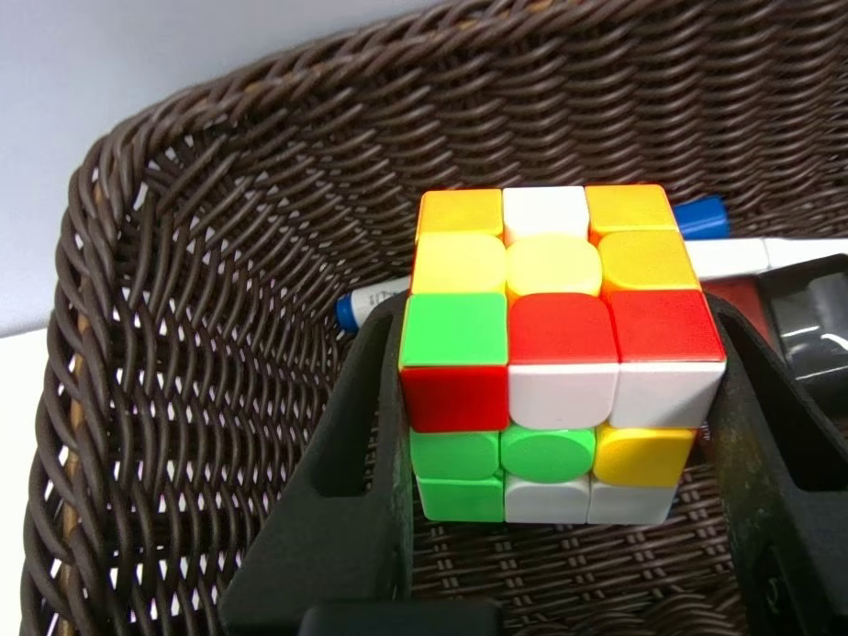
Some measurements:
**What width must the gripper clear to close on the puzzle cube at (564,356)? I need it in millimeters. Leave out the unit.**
55

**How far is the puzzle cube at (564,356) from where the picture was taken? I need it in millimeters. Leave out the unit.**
102

